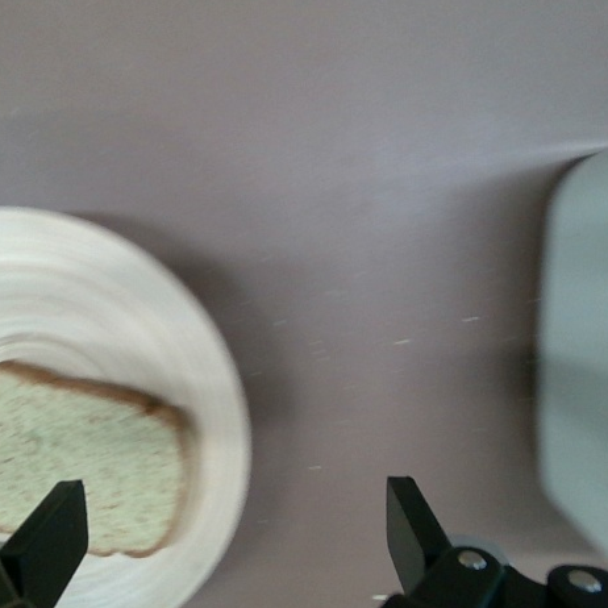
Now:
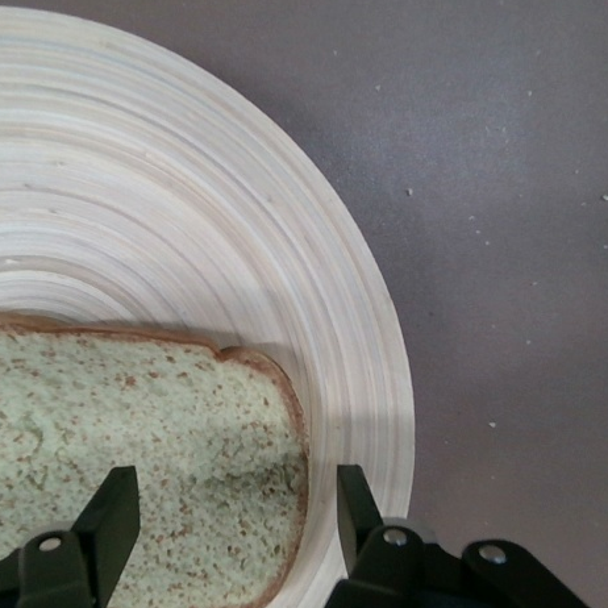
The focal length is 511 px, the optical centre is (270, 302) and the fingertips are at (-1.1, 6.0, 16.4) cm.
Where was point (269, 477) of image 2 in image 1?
[165, 482]
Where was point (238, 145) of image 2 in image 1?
[169, 300]
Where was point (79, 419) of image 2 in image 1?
[62, 436]
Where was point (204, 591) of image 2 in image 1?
[122, 540]
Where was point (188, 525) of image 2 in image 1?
[116, 503]
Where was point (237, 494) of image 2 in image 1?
[146, 489]
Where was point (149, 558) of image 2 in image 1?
[92, 519]
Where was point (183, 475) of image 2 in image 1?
[116, 475]
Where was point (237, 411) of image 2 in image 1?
[152, 443]
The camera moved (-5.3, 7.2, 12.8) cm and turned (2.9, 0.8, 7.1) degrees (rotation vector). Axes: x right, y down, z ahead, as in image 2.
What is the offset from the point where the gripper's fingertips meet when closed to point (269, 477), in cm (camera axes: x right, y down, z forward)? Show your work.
Match in image 1: (165, 482)
Lens distortion: small
Corrected for the turn = (165, 482) rotated by (-2.9, -0.8, -7.1) degrees = (181, 525)
Shift in x = 181 - 269 = -88 px
Pixels from centre = 181 - 270 = -89 px
Depth = (focal length · move right - pixels from centre · move ahead) / shift = (511 · (-5.3) - (-89) · 12.8) / (-88) = (-2708.3 - (-1139.2)) / (-88) = -1569.1 / (-88) = 17.8 cm
Right of the camera = (x - centre x) · depth / focal length = (269 - 270) · 17.8 / 511 = 0.0 cm
Down from the camera = (y - centre y) · depth / focal length = (477 - 302) · 17.8 / 511 = 6.1 cm
Offset = (right, down, depth) - fingertips = (0.0, 6.1, 17.8) - (-1.1, 6.0, 16.4) = (1.1, 0.1, 1.4) cm
Is that point where the fingertips would close? maybe
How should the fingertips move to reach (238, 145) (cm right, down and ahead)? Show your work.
Match in image 1: (169, 300)
Lens distortion: small
Corrected for the turn = (169, 300) rotated by (-2.9, -0.8, -7.1) degrees = (164, 339)
Shift in y = 339 - 145 = 194 px
Pixels from centre = 339 - 302 = 37 px
Depth = (focal length · move down - pixels from centre · move ahead) / shift = (511 · 7.2 - 37 · 12.8) / 194 = (3679.2 - 473.6) / 194 = 3205.6 / 194 = 16.5 cm
Right of the camera = (x - centre x) · depth / focal length = (238 - 270) · 16.5 / 511 = -1.0 cm
Down from the camera = (y - centre y) · depth / focal length = (145 - 302) · 16.5 / 511 = -5.1 cm
Offset = (right, down, depth) - fingertips = (-1.0, -5.1, 16.5) - (-1.1, 6.0, 16.4) = (0.1, -11.1, 0.1) cm
Is that point where the fingertips would close? no
